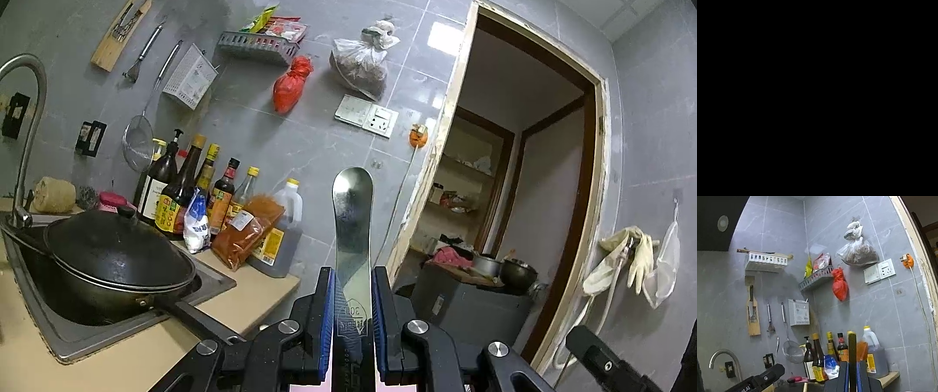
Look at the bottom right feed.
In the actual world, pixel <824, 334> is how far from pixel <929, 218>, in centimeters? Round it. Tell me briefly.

Roughly 190 centimetres in a straight line.

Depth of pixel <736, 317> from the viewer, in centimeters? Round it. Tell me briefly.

Around 81 centimetres.

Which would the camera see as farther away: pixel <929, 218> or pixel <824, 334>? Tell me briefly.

I'd go with pixel <929, 218>.

